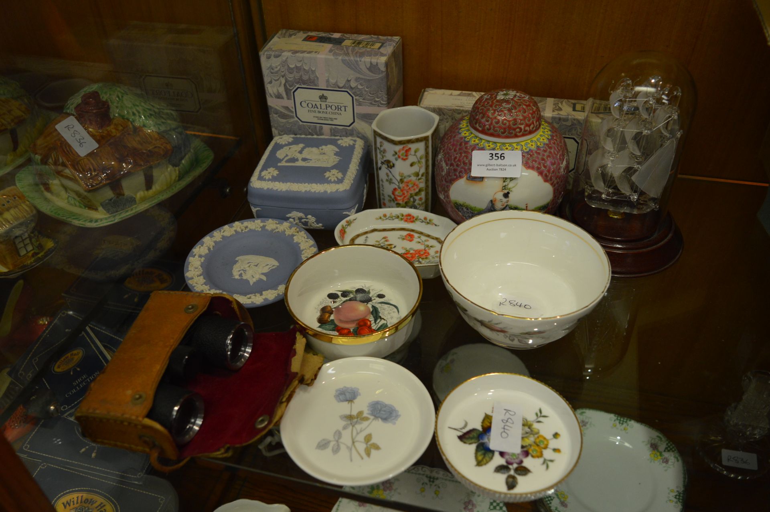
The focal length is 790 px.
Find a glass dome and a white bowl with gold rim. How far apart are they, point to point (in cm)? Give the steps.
Glass dome: at (634, 133), depth: about 65.2 cm
White bowl with gold rim: at (523, 275), depth: about 66.1 cm
Offset in the image plane: about 14.6 cm
Depth offset = 66.1 - 65.2 = 0.9 cm
Straight-line distance = sqrt(offset in the image plane^2 + depth offset^2) = sqrt(14.6^2 + 0.9^2) = 14.6 cm
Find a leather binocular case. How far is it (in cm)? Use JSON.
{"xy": [195, 376], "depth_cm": 56.1}
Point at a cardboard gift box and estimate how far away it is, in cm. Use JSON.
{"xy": [548, 108], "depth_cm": 72.2}
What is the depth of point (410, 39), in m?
0.763
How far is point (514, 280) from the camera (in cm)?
66.0
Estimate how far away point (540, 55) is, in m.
0.740
